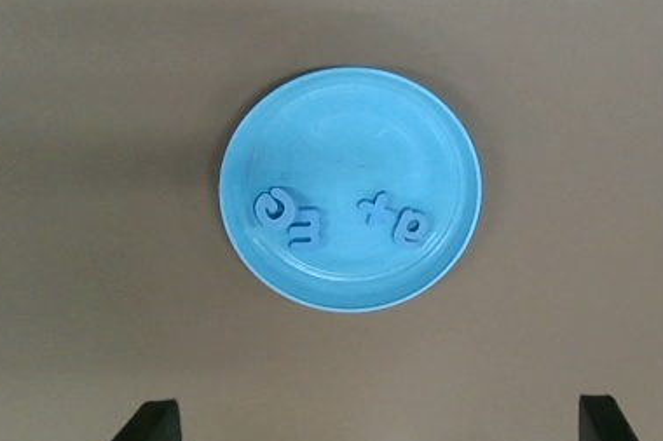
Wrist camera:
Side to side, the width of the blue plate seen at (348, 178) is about 20 cm.
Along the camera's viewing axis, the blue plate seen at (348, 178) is 53 cm out.
